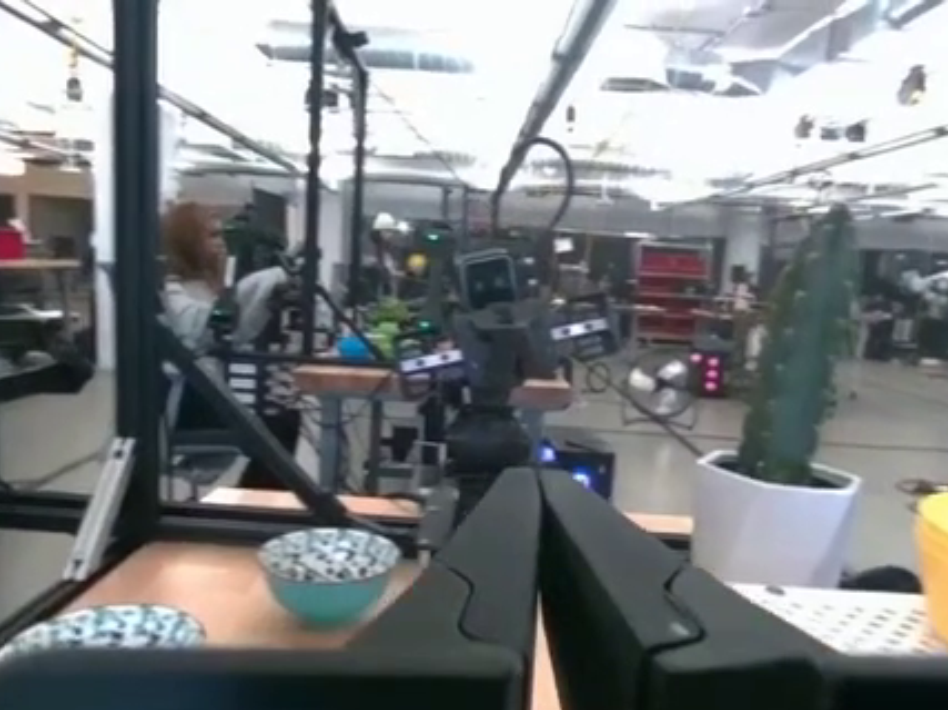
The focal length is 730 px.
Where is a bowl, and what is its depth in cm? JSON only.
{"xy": [325, 558], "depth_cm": 71.0}
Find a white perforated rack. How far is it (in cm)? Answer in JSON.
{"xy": [862, 622], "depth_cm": 38.1}
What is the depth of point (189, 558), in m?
0.801
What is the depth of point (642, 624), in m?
0.064
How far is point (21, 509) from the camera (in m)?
0.860
